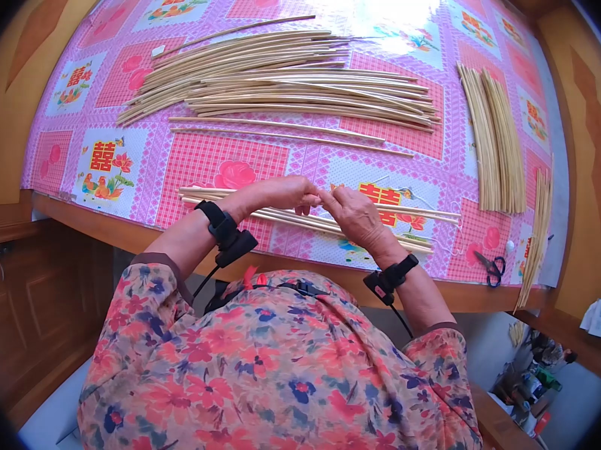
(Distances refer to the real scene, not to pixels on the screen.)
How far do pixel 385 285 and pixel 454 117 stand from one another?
1.725ft

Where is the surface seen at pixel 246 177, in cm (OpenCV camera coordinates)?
(-11.9, -10.4, 49.6)

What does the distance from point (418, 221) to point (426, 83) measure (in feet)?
1.30

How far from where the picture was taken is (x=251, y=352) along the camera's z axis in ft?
0.57

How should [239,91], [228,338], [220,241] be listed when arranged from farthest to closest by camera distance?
[239,91]
[220,241]
[228,338]

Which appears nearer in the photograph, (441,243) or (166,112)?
(166,112)

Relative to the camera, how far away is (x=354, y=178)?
50.5 cm

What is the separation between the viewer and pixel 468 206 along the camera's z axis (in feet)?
1.74

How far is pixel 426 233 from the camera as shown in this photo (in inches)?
20.58

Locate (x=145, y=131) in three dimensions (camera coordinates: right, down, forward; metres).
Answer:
(-0.406, -0.244, 0.467)

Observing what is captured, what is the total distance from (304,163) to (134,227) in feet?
1.51

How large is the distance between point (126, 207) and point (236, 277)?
0.35 m

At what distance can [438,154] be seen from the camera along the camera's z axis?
0.51 metres

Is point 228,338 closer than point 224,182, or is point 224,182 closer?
point 228,338

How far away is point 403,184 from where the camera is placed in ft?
1.68

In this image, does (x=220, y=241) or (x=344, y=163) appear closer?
(x=220, y=241)

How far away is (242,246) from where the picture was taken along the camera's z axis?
0.34 meters

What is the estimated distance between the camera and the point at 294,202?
374 mm

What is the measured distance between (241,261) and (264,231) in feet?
0.32

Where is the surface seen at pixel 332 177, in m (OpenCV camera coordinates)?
(0.071, -0.106, 0.501)

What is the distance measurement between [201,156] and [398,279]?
0.48 meters

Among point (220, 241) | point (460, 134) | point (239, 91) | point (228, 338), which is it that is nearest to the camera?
point (228, 338)

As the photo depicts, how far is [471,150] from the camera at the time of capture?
51.7cm
